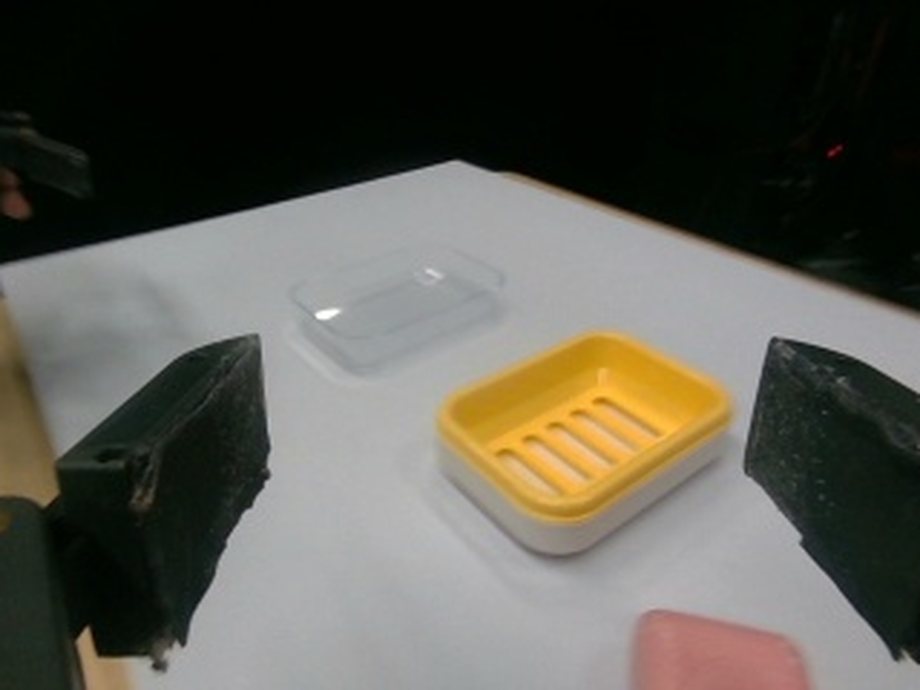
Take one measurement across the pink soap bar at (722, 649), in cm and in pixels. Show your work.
Physical span ~ 5.2 cm
Opposite edges: (633, 649), (797, 649)
Span in pixels = 797 - 633 = 164 px
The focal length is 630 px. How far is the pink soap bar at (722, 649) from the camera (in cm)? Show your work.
Depth = focal length * physical span / span in pixels = 630 * 5.2 / 164 = 20.0 cm
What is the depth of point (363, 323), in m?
0.444
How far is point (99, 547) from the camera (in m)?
0.063
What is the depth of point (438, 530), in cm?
28.3
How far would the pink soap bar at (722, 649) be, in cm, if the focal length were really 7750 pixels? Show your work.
Depth = focal length * physical span / span in pixels = 7750 * 5.2 / 164 = 245.7 cm
